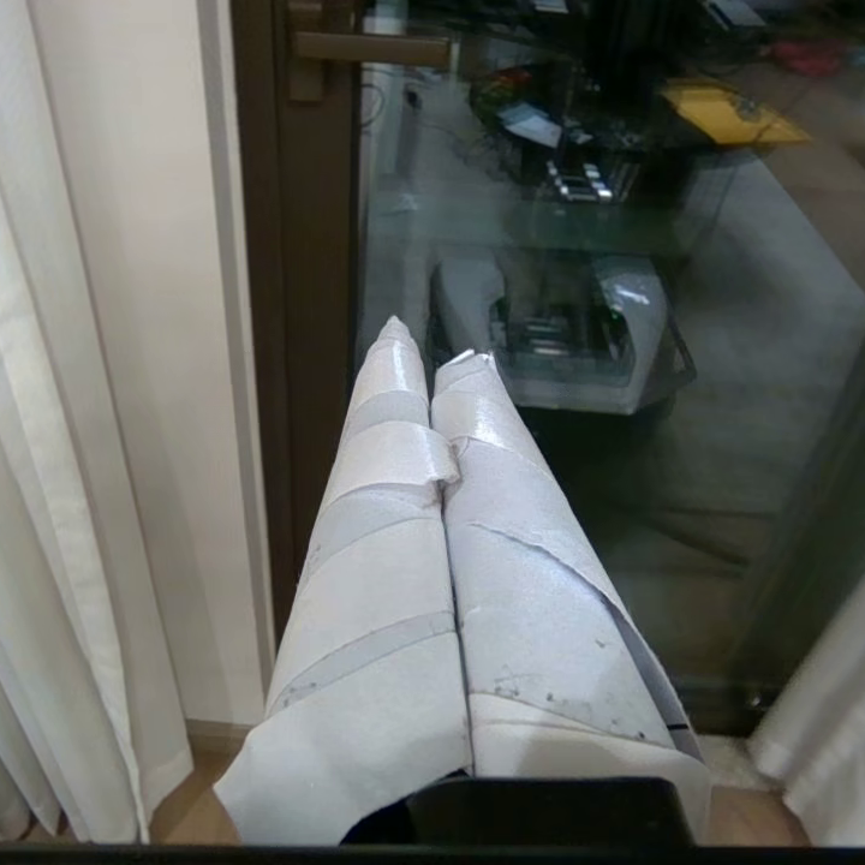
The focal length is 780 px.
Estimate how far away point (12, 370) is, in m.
0.583
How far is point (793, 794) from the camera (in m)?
1.232
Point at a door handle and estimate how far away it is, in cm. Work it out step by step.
Pixel: (421, 52)
Opposite edges: (290, 51), (449, 51)
Size in the image = 449 - 290 = 159 px
Physical size ≈ 11.8 cm
Depth = focal length × physical size / size in the image = 780 × 11.8 / 159 = 57.9 cm
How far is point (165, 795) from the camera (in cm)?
117.5
